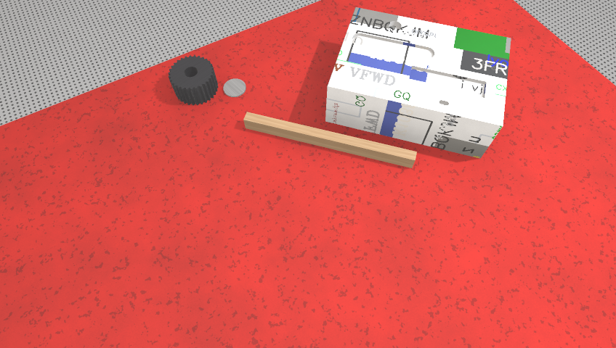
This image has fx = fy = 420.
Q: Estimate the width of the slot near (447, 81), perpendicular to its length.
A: 0.017 metres.
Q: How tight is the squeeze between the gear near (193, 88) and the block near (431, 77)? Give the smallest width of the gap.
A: 0.107 metres.
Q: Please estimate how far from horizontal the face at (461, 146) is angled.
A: 90 degrees.
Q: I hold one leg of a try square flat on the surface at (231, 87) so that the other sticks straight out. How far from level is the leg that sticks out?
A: 90 degrees.
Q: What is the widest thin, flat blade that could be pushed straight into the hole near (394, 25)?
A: 0.011 metres.
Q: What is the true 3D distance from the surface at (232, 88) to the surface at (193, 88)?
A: 0.040 metres.
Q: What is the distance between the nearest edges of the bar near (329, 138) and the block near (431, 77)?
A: 0.017 metres.
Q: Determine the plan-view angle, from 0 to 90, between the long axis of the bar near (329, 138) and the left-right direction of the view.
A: 16 degrees.
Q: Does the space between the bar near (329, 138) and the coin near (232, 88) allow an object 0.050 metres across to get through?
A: No.
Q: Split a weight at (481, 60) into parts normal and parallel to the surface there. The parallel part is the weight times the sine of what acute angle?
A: 0 degrees.
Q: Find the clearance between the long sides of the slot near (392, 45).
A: 0.014 metres.
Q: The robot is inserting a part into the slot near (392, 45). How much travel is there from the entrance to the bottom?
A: 0.003 metres.
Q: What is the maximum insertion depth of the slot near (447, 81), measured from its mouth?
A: 0.003 metres.
